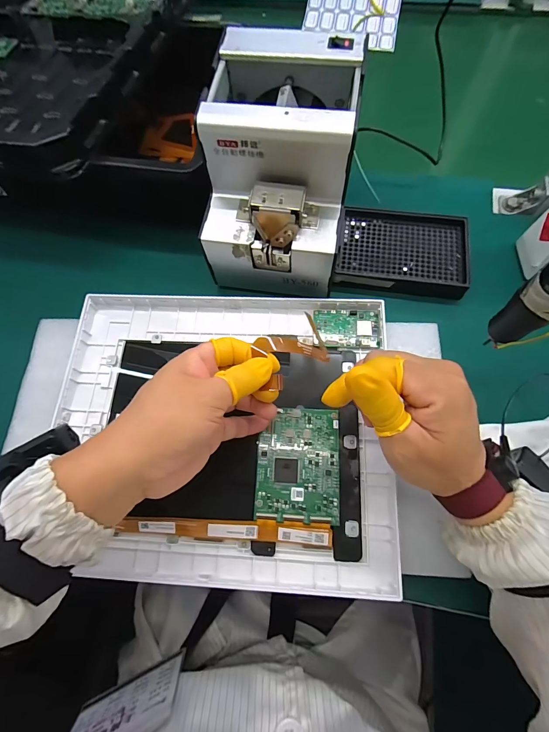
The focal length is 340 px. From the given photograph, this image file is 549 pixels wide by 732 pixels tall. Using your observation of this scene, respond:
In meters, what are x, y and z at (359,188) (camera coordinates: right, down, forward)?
(0.098, -0.205, 0.390)

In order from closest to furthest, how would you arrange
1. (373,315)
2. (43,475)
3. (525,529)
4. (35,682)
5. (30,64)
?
(43,475), (525,529), (373,315), (30,64), (35,682)

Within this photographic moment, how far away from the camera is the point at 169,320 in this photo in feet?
1.170

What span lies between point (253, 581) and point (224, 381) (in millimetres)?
168

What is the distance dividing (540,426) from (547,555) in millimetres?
143

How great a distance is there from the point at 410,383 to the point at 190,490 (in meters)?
0.281

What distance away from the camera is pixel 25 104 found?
36.8 cm

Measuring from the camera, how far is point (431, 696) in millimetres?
705

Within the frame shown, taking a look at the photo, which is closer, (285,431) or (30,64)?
(285,431)

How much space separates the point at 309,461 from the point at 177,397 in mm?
141

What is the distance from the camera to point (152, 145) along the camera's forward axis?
44.6 cm

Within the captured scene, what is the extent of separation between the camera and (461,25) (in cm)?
58.1

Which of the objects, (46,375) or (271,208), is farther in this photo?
(46,375)

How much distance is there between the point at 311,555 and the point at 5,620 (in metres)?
0.197

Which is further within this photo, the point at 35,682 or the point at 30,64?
the point at 35,682

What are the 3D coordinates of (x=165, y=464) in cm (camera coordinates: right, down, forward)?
(-6.3, 5.7, 19.5)

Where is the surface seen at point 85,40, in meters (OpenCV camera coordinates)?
(-0.228, -0.394, 0.409)

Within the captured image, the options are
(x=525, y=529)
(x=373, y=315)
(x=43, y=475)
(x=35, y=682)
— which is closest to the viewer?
(x=43, y=475)

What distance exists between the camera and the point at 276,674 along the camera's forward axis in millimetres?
284

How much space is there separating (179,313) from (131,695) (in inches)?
13.33

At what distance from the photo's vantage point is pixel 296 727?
24.6 centimetres

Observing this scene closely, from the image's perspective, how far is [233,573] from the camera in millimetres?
273

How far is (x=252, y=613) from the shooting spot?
1.320ft
